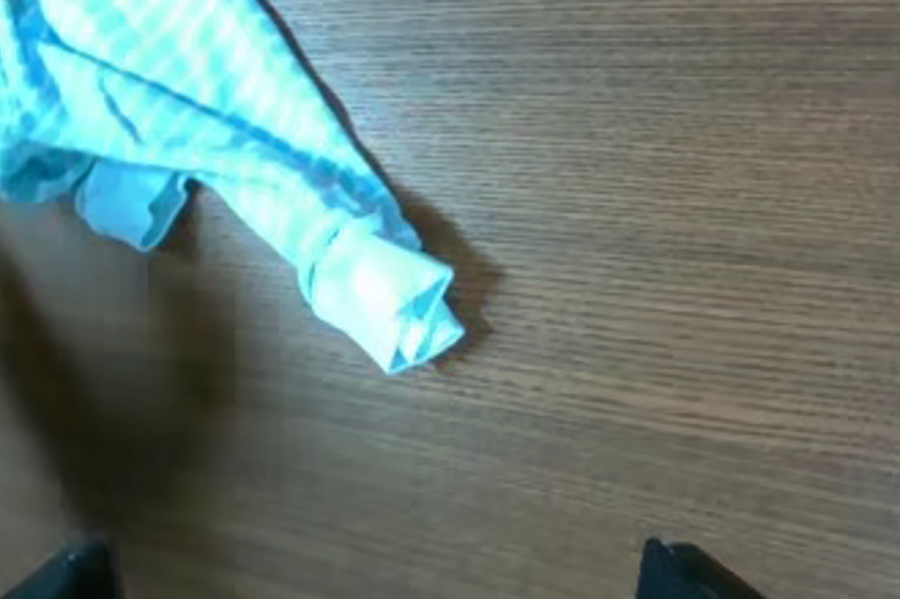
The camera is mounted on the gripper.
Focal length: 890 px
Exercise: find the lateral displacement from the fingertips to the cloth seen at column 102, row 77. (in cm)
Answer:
Just about 10.9 centimeters left.
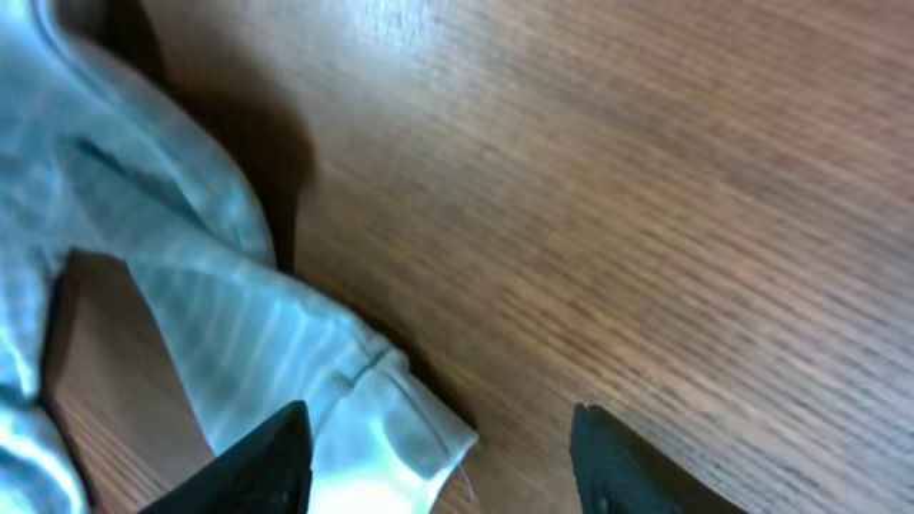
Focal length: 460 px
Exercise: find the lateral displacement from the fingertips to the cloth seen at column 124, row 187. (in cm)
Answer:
Just about 10.0 centimeters left.
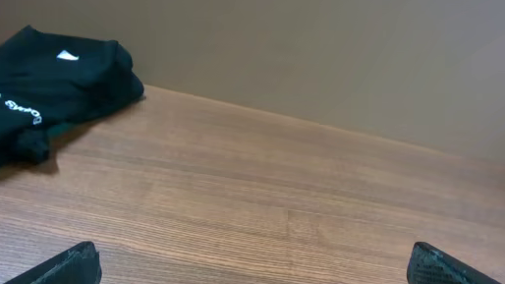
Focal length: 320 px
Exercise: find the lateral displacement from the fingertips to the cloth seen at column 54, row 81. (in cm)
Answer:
Just about 27.2 centimeters left.
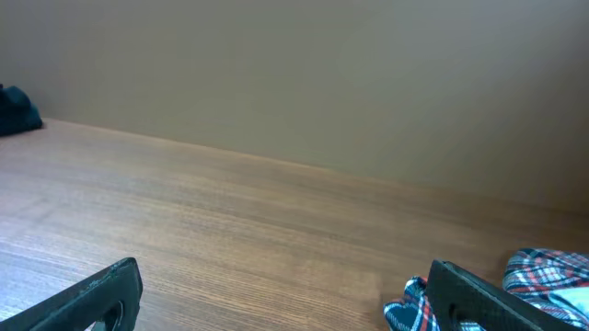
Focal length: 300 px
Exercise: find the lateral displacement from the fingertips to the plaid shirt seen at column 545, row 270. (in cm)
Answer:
Just about 28.9 centimeters right.
